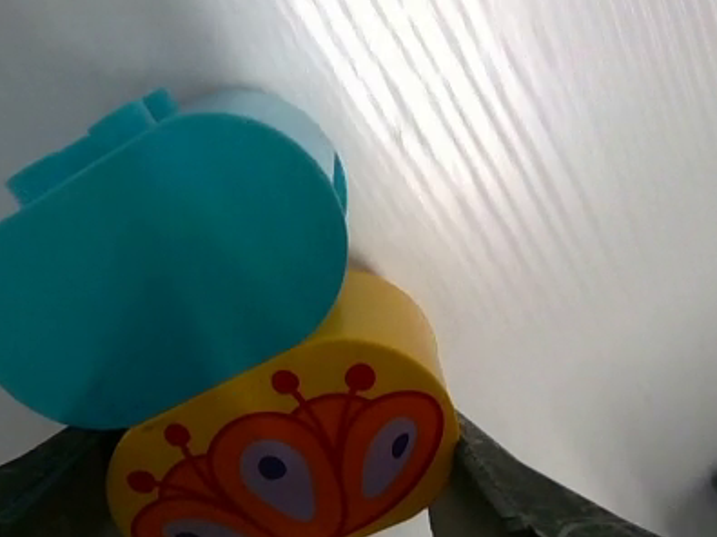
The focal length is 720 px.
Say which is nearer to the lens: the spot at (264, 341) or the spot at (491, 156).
The spot at (264, 341) is closest.

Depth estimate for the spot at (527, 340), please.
It's 16.9 centimeters away.

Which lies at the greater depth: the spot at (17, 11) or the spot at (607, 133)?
the spot at (607, 133)

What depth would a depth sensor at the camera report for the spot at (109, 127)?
I'd say 10.3 centimeters.

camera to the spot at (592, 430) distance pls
18.4 centimeters or so.

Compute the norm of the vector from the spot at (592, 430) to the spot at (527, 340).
Around 3.5 centimeters, point to point.

